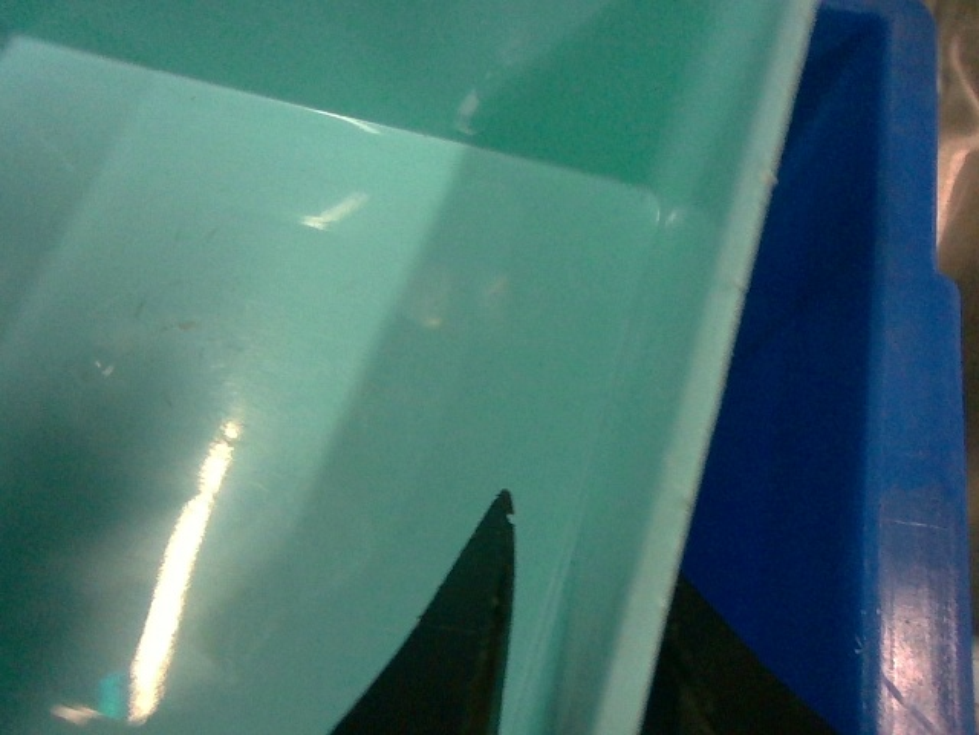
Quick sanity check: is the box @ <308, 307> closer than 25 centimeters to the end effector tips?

Yes.

